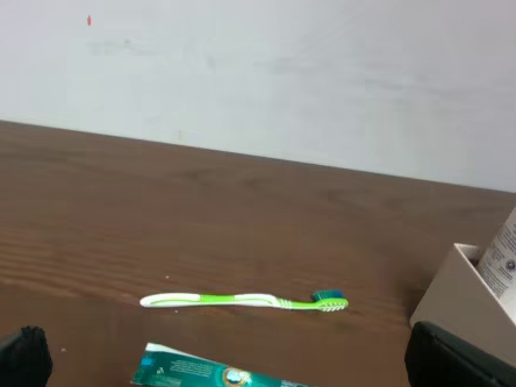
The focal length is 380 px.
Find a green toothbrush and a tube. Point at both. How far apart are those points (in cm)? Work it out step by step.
Green toothbrush: at (330, 301), depth ≈ 34.9 cm
Tube: at (173, 371), depth ≈ 26.0 cm
Offset in the image plane ≈ 13.7 cm
Depth offset = 34.9 − 26.0 = 8.9 cm
Total distance = √(offset in the image plane² + depth offset²) = √(13.7² + 8.9²) = 16.3 cm
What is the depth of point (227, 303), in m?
0.333
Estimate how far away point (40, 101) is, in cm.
58.0
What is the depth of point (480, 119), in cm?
56.8
